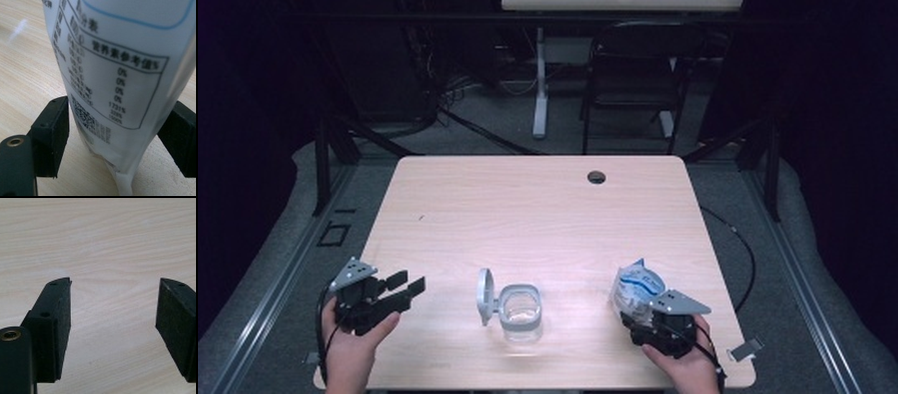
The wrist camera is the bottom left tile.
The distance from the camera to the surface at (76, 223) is 33 centimetres.
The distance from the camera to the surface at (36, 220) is 31 centimetres.
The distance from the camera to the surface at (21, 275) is 26 centimetres.
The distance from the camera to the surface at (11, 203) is 32 centimetres.
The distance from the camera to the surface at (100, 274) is 28 centimetres.
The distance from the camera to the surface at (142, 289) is 28 centimetres.
